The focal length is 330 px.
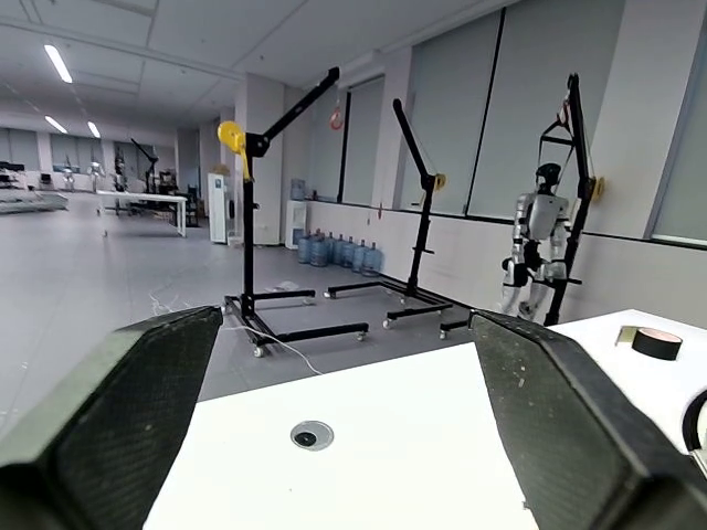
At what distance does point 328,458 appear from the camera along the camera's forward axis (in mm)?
412

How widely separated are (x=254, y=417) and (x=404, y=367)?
0.972 feet

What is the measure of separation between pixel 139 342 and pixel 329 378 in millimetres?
538

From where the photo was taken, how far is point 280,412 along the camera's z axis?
485 millimetres

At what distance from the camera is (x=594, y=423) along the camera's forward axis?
0.05 meters

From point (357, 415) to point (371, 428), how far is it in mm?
32

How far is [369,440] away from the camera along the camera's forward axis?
1.480ft

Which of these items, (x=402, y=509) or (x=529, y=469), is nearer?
(x=529, y=469)

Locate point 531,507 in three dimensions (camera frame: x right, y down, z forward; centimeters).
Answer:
(3.5, 4.3, 6.6)

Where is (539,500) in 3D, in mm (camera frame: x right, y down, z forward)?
(35, 40, 63)

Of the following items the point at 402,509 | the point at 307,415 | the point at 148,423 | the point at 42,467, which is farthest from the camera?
the point at 307,415

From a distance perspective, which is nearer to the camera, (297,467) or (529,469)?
(529,469)

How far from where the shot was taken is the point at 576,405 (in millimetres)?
56

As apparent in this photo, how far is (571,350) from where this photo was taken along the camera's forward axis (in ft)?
0.21

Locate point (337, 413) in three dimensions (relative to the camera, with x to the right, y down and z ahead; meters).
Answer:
(-0.023, 0.184, 0.496)

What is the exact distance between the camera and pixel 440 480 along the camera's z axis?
15.69 inches

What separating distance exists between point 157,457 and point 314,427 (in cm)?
42.4

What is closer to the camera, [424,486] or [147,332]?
[147,332]

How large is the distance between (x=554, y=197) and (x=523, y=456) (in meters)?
2.25

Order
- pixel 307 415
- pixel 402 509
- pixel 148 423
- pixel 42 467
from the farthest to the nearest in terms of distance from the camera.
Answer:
pixel 307 415
pixel 402 509
pixel 148 423
pixel 42 467

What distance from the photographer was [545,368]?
6.4cm

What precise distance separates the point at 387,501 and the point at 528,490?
0.35 metres

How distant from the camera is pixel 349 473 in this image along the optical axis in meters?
0.40
